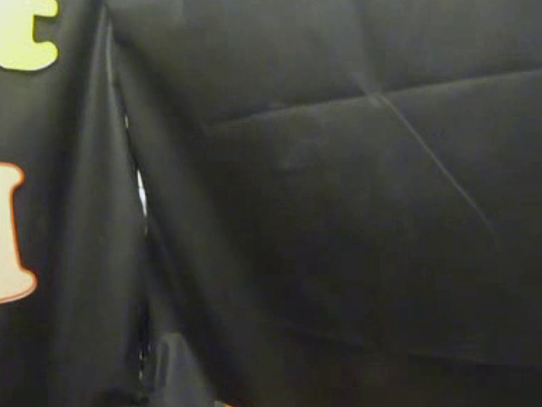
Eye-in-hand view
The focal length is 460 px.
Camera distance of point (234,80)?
Estimated at 70.0 centimeters.

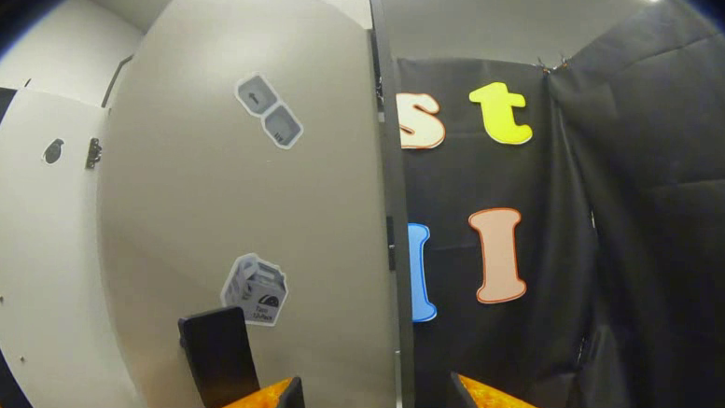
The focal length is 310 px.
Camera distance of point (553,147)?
Estimated at 81.7 centimeters.

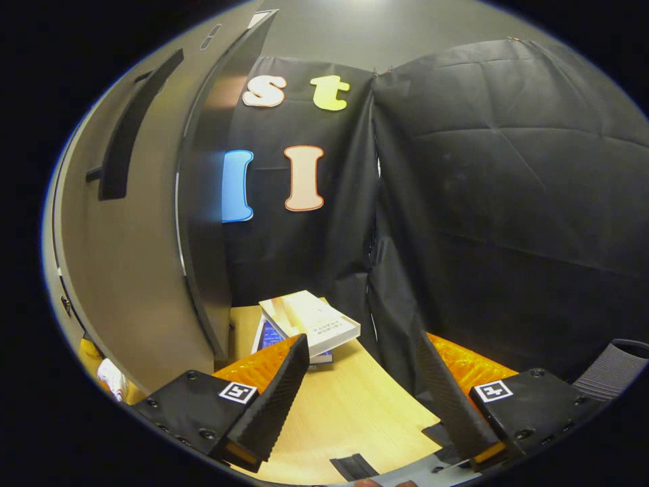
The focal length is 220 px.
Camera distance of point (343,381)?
Estimated at 42.6 centimeters.

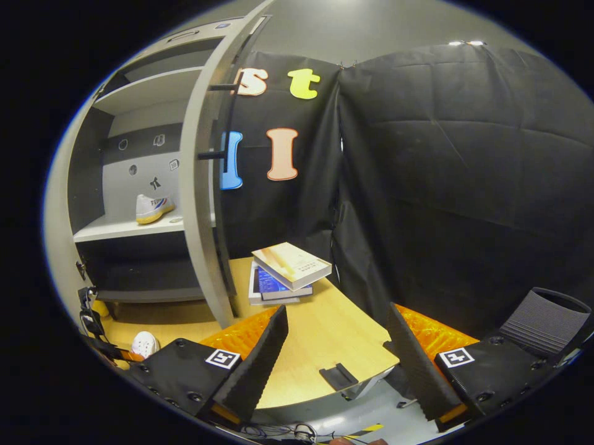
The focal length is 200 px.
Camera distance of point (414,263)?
Estimated at 68.7 centimeters.

